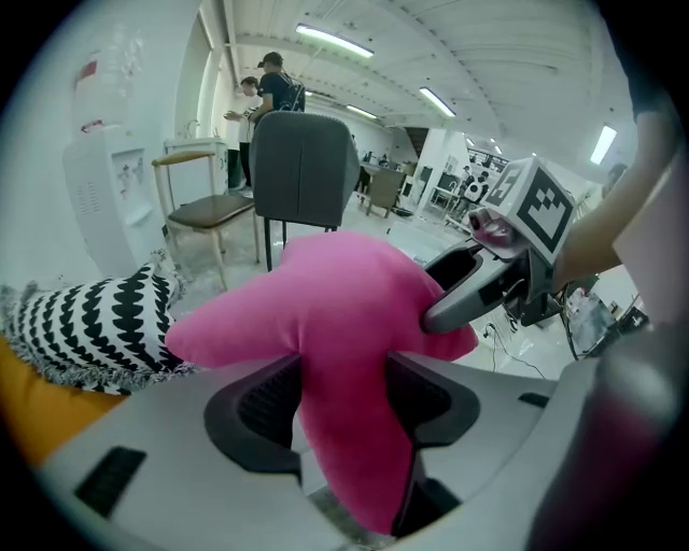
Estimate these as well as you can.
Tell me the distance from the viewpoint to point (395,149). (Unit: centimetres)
483.0 centimetres
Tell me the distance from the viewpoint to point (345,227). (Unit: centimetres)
194.7 centimetres
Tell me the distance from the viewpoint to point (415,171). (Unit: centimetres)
458.6 centimetres
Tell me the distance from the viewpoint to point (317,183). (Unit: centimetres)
56.0 centimetres
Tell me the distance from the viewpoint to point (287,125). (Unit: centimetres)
39.5 centimetres
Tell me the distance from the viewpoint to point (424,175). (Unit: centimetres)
438.6 centimetres
